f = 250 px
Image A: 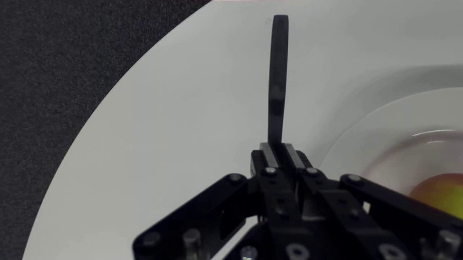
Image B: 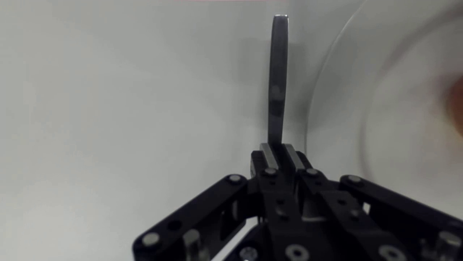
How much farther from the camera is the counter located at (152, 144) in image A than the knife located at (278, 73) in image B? 15.9 cm
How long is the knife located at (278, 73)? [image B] 8.4 cm
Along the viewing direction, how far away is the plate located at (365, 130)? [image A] 24.0 cm
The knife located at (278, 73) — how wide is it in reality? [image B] 1.2 cm
